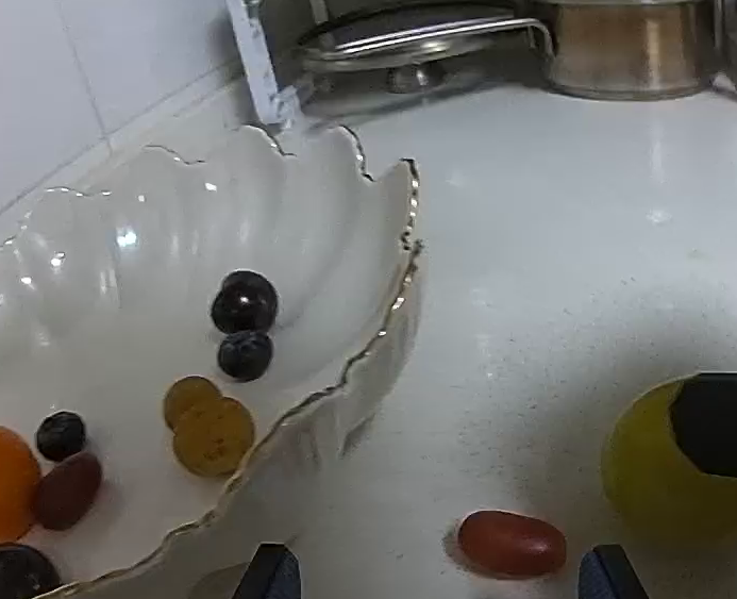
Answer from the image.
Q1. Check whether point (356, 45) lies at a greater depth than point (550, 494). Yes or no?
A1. yes

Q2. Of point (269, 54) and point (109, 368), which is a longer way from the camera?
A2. point (269, 54)

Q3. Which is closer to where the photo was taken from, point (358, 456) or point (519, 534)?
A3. point (519, 534)

